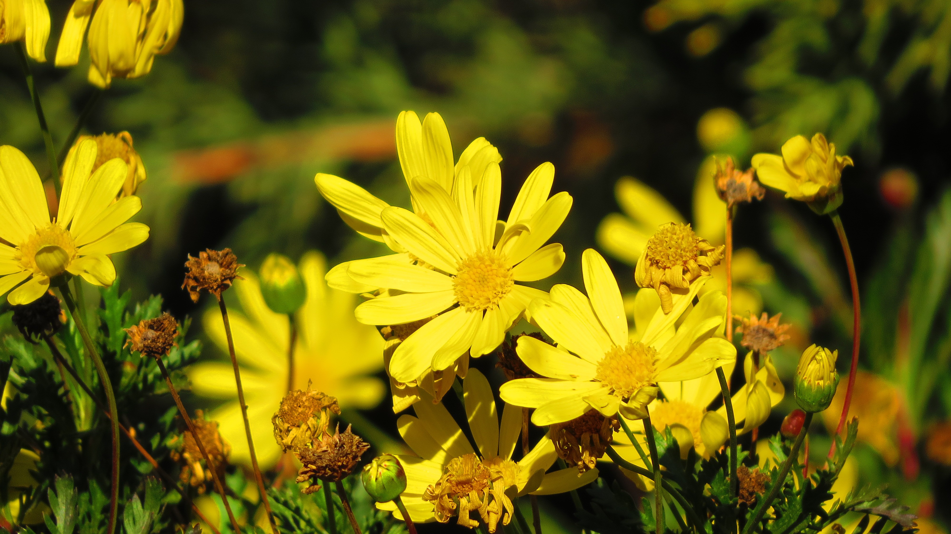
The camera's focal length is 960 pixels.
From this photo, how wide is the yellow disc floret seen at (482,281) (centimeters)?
1.3
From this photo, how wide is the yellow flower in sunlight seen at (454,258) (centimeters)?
4.9
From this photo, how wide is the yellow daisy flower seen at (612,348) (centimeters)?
4.4
